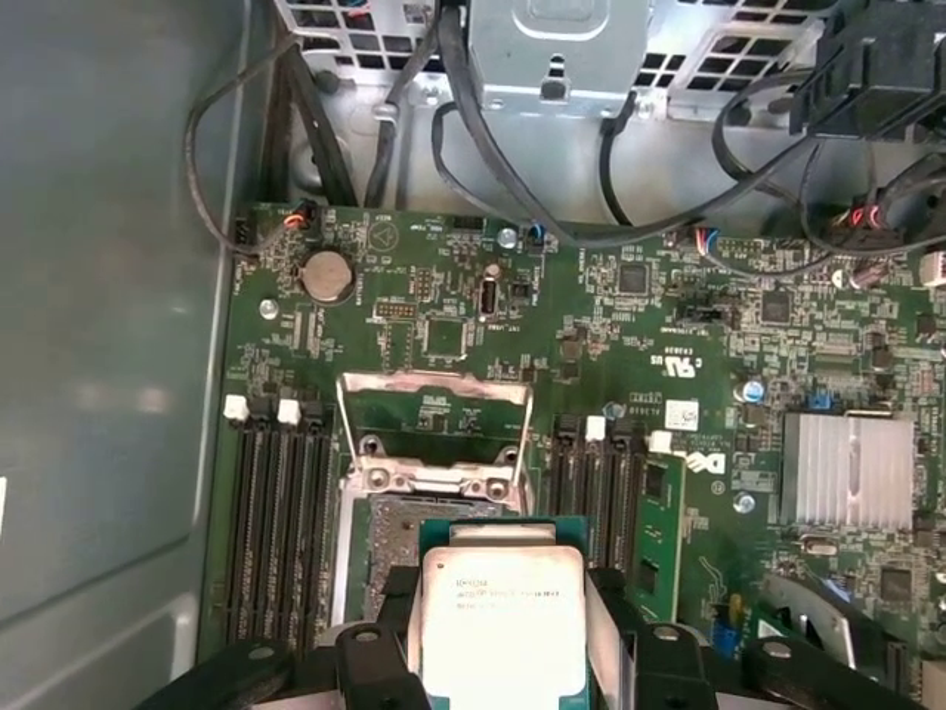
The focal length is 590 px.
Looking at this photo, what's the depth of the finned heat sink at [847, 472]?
21.9 cm
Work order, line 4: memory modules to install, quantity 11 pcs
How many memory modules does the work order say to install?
11 pcs
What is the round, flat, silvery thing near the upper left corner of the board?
It is a coin cell battery.
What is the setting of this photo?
It is the inside of an open metal computer case.
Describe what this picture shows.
A black gripper holds a processor near an open socket on a green Dell motherboard, with memory slots, a heat sink and black cables around it.
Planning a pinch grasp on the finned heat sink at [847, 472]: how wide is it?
4.6 cm
